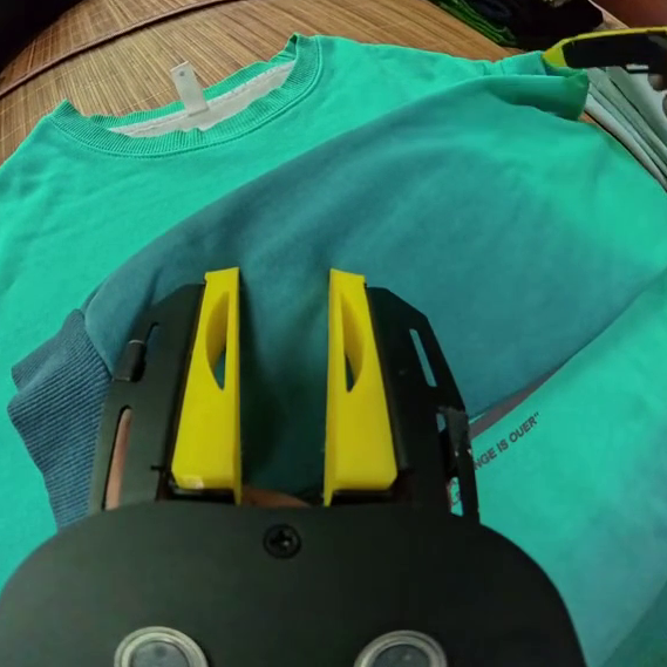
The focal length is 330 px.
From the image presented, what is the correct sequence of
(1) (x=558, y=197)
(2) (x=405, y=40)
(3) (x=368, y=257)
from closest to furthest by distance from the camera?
(3) (x=368, y=257) → (1) (x=558, y=197) → (2) (x=405, y=40)

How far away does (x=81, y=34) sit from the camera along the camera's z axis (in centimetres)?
22.2

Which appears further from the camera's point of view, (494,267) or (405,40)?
(405,40)

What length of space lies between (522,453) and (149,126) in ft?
1.05

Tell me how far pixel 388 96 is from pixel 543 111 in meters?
0.16

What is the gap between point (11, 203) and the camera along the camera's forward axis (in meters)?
0.15

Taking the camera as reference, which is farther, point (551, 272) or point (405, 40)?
point (405, 40)

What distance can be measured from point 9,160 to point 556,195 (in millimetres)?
426

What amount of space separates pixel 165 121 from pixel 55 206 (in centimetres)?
10.3

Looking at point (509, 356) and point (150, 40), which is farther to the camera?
point (150, 40)

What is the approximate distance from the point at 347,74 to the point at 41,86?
1.092ft

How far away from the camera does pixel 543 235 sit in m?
0.19

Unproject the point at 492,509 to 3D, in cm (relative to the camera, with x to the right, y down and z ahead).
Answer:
(8.2, 8.9, 14.7)

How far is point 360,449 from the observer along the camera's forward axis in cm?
7.4

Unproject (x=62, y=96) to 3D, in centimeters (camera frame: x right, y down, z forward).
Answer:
(-25.9, -22.4, 19.3)

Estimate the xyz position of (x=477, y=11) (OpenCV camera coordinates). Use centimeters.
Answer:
(23.5, -44.1, 30.6)

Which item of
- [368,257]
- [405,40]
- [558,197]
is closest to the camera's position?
[368,257]

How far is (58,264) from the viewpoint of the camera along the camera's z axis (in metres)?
0.15

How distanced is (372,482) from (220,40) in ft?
1.26

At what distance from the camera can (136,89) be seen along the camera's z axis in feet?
0.67

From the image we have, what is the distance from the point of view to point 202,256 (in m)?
0.14

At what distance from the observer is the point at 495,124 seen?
21.9cm

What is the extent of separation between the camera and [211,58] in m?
0.23
